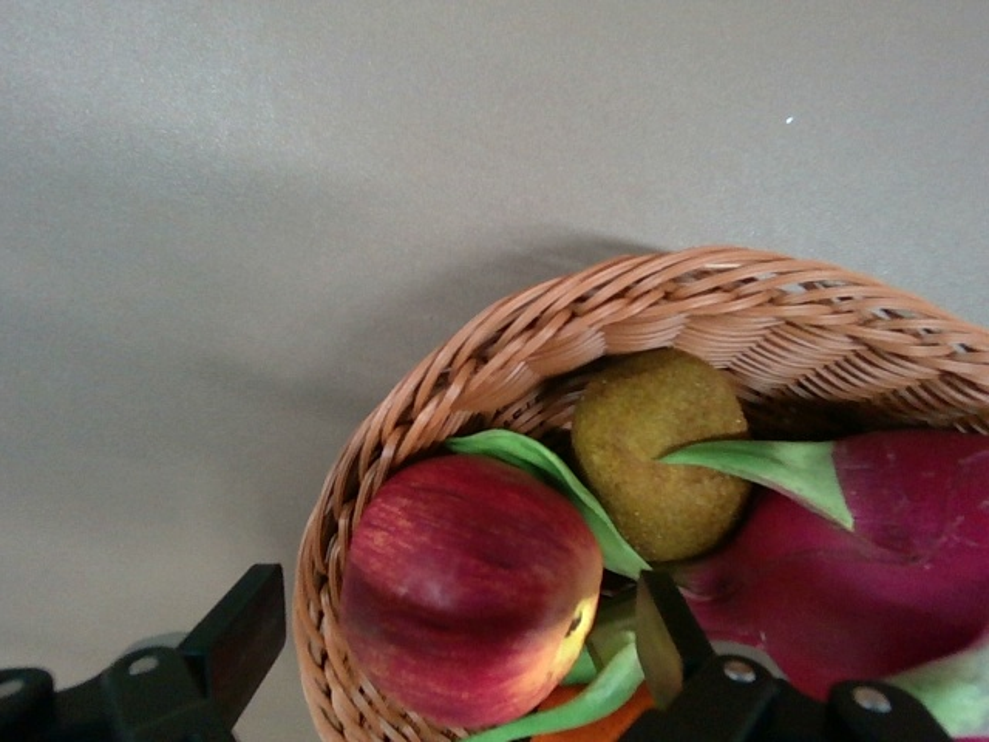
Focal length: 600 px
**Question:** distance from fingertips to the basket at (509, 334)?
**Answer:** 7.5 centimetres.

**Question:** distance from fingertips to the red apple?
**Answer:** 2.3 centimetres.

**Question:** distance from fingertips to the brown round fruit?
**Answer:** 7.1 centimetres.

